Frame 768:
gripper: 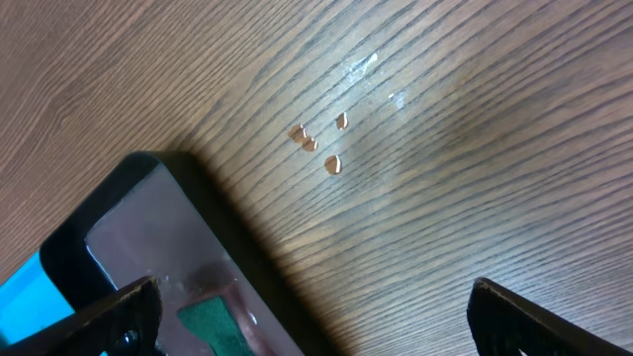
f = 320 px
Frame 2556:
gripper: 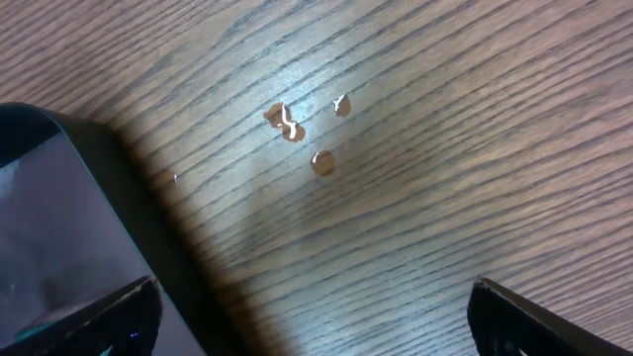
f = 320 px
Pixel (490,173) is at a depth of 168 mm.
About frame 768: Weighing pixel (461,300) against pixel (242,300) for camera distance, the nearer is pixel (461,300).
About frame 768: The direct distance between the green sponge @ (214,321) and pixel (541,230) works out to 248 mm.
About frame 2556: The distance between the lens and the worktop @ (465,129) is 166 mm.
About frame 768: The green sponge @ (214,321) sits 261 mm from the camera.
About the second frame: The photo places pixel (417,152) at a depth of 169 mm.
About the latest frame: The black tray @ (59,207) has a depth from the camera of 181 mm.
